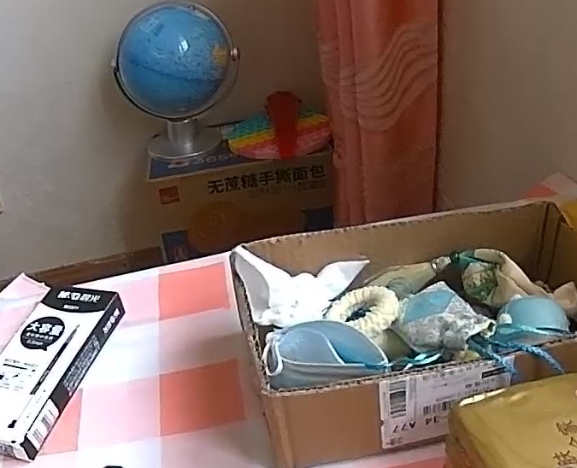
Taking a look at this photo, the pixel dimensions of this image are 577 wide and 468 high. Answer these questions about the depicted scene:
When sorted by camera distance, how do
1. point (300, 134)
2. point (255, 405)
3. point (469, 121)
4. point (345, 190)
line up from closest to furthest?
point (255, 405) < point (469, 121) < point (345, 190) < point (300, 134)

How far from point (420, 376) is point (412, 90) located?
0.681 metres

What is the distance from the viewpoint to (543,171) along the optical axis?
2.214ft

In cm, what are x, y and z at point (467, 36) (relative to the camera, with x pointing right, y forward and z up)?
(23.5, 81.3, 27.4)

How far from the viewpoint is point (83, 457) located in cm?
37.0

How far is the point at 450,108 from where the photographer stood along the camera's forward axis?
0.924 meters

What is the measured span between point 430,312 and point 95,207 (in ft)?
3.682

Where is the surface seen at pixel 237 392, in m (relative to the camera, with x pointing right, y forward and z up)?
(-0.034, 0.405, -0.102)

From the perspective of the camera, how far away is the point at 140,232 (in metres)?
1.410

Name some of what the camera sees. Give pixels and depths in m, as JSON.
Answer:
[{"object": "box", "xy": [326, 434], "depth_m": 0.326}]

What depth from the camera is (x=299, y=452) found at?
0.332 metres

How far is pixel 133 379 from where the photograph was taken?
426mm

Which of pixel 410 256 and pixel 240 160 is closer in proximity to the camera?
pixel 410 256

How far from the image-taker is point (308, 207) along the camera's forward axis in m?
1.168

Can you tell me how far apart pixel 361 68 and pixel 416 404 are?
646 millimetres

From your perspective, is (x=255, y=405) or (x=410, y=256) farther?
(x=410, y=256)

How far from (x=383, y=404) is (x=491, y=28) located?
0.585 meters

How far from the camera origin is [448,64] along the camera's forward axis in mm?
899
